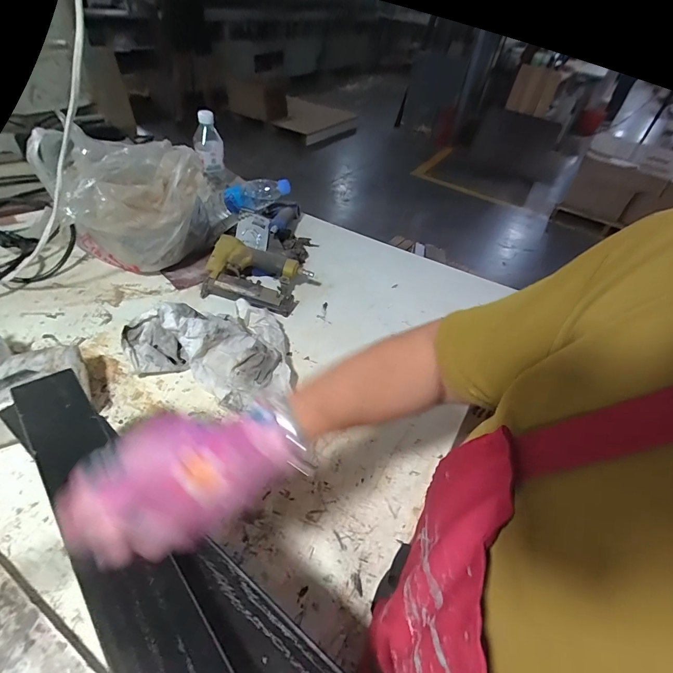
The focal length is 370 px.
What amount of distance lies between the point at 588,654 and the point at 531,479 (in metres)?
0.07

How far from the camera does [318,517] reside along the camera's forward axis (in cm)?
44.7

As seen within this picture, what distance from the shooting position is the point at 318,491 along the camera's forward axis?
1.541 ft

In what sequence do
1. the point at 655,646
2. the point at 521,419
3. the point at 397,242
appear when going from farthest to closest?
the point at 397,242
the point at 521,419
the point at 655,646

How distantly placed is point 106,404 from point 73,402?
0.730 feet

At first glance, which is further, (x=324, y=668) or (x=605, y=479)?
(x=324, y=668)

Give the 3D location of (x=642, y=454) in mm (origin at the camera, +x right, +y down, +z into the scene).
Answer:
(132, 51, 159)

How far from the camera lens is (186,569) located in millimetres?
261

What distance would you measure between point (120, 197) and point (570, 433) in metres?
0.74

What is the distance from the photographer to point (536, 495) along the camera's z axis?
186 mm

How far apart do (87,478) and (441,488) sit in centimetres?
23.0

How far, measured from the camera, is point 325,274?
0.83m

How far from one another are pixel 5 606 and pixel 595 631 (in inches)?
18.96

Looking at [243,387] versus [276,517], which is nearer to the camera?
[276,517]

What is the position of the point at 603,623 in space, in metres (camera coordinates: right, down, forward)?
(0.106, 0.114, 0.148)

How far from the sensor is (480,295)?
0.86 metres

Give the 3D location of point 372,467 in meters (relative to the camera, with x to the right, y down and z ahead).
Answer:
(0.049, 0.178, 0.501)

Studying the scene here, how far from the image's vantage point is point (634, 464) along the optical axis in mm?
161

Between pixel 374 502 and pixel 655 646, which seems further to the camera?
pixel 374 502

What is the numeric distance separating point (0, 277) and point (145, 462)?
71.7 cm

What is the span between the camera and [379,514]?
0.46 m

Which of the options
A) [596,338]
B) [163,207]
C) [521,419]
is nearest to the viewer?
[596,338]

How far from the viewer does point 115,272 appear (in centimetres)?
76.0
